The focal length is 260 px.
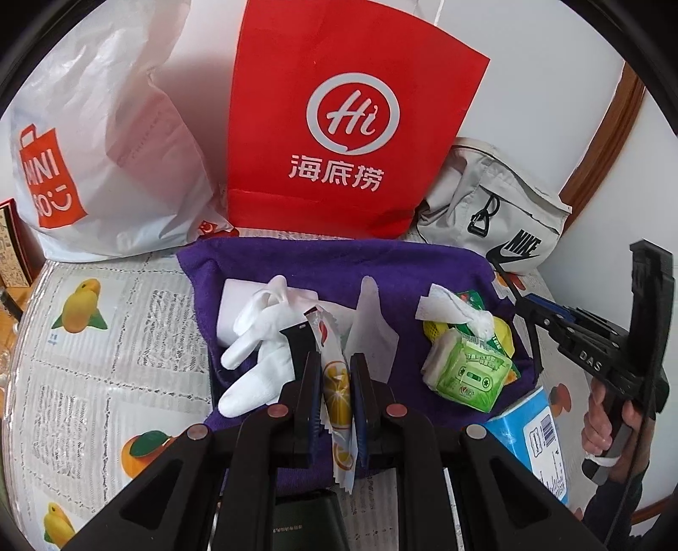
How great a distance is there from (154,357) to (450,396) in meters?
0.257

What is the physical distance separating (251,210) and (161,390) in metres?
0.210

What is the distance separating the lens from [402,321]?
0.872 ft

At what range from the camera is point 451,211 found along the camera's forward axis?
322 mm

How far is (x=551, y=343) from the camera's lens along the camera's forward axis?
13.21 inches

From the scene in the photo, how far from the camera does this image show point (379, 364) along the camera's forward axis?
221 millimetres

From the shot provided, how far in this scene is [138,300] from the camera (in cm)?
20.1

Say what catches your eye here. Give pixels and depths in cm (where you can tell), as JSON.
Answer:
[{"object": "narrow sachet", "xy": [336, 389], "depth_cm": 10.0}, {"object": "translucent pouch", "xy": [373, 326], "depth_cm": 20.7}, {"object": "red paper bag", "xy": [351, 126], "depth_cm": 20.5}, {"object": "white Miniso plastic bag", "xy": [98, 148]}, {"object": "blue box", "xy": [534, 441], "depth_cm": 15.6}, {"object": "fruit-print tablecloth", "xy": [106, 339]}]

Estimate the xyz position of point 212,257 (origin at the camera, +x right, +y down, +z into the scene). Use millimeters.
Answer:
(-108, -33, 209)

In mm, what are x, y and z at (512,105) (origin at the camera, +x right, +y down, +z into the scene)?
(307, -326, 277)

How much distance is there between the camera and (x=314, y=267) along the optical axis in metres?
0.266

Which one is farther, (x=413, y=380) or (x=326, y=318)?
(x=413, y=380)

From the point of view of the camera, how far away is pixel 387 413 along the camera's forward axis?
0.073m

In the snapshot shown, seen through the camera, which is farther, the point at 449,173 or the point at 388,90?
the point at 449,173

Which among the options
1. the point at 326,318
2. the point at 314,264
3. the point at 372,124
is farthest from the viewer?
the point at 314,264

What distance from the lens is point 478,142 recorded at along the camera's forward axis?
0.825ft

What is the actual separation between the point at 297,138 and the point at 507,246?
1.089ft

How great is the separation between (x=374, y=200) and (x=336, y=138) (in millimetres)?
87
